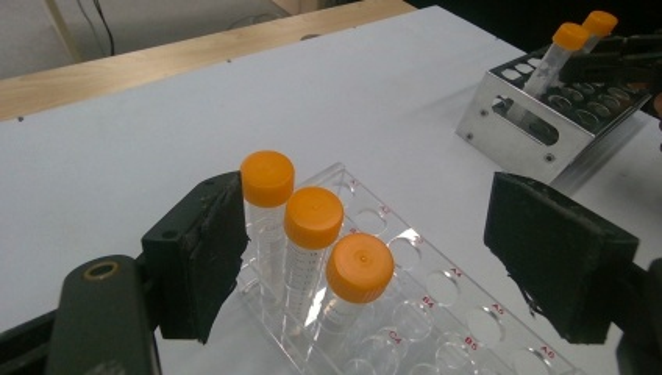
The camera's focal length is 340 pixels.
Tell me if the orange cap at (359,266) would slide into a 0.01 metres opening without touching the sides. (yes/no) No.
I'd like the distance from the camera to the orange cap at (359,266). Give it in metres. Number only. 0.107
